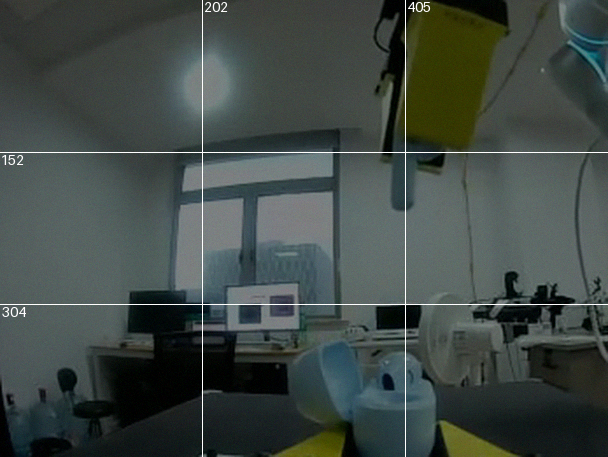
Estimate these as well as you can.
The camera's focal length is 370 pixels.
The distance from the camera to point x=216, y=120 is 9.3 ft.
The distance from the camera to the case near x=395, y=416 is 0.3 ft.
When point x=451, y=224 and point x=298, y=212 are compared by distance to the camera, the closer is point x=451, y=224.
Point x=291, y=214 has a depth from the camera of 10.5 ft.
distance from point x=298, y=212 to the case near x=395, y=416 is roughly 10.2 ft
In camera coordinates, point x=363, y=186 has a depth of 9.8 ft.
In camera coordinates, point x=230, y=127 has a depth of 9.8 ft.
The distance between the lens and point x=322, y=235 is 10.1 ft.
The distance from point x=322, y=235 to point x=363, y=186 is 1.7 ft.
